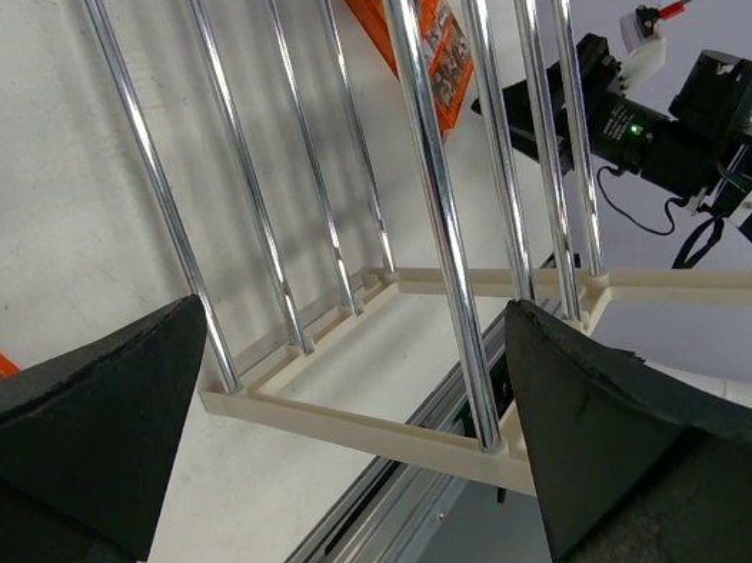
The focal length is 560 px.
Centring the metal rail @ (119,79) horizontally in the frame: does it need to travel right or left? Right
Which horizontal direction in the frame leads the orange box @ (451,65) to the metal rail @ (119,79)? Left
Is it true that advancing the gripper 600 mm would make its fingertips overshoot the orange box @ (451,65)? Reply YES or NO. YES
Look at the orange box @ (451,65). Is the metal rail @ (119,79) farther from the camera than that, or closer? Closer
